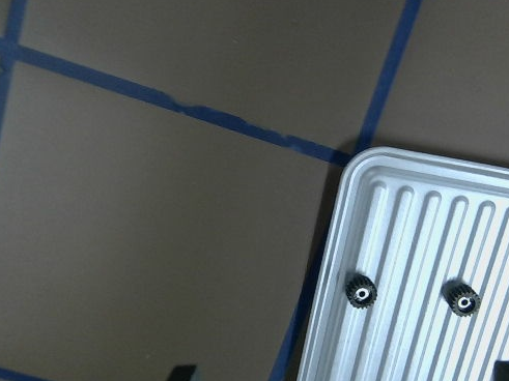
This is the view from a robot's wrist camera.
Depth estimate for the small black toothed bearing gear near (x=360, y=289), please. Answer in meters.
Roughly 0.343m.
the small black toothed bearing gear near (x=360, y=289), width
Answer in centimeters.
The small black toothed bearing gear near (x=360, y=289): about 2.1cm.
